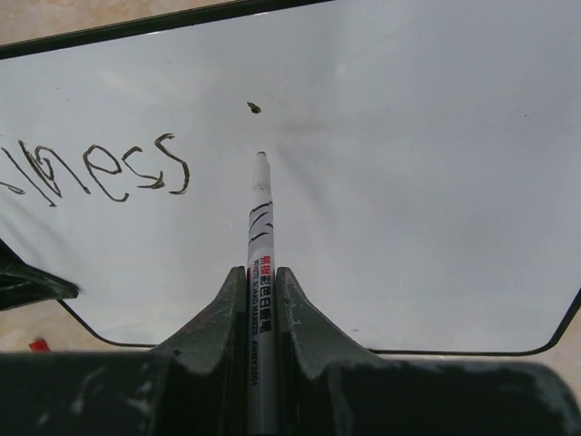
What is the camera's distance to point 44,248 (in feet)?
0.961

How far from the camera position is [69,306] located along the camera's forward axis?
0.354m

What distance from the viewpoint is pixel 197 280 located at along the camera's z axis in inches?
11.85

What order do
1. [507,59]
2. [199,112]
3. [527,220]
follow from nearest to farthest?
[507,59]
[199,112]
[527,220]

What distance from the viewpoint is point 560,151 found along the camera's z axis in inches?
7.58

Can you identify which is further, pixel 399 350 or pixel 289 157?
pixel 399 350

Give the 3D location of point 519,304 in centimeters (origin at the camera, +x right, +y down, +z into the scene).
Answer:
(16.2, 6.2, 28.2)

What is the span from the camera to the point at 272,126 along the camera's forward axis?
198mm

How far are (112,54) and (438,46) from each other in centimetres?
14.5

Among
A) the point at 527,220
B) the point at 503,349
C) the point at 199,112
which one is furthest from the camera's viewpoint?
the point at 503,349

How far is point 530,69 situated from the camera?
167mm

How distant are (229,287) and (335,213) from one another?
13.0 centimetres

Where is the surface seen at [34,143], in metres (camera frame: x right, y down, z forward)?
(-0.149, -0.043, 0.221)

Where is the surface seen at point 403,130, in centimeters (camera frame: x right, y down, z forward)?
(5.5, -4.2, 19.2)

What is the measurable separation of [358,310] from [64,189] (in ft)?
0.746

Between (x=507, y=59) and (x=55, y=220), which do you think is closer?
(x=507, y=59)

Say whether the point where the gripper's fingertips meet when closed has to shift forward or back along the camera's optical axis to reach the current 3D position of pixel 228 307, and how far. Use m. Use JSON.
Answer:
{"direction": "back", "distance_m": 0.051}

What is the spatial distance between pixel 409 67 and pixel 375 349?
0.258 metres

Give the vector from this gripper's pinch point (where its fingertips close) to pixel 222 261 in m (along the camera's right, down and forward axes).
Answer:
(-0.039, 0.009, 0.131)

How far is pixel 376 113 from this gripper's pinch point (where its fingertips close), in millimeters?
95

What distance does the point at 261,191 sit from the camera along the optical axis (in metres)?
0.170

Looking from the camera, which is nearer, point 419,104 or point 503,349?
point 419,104

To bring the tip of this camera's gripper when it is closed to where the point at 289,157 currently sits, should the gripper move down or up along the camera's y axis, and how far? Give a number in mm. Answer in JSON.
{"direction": "up", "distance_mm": 54}

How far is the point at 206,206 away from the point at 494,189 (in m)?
0.164

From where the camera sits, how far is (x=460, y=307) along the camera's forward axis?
292mm

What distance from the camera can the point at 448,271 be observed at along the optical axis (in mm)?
264

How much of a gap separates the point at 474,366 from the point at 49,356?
38mm
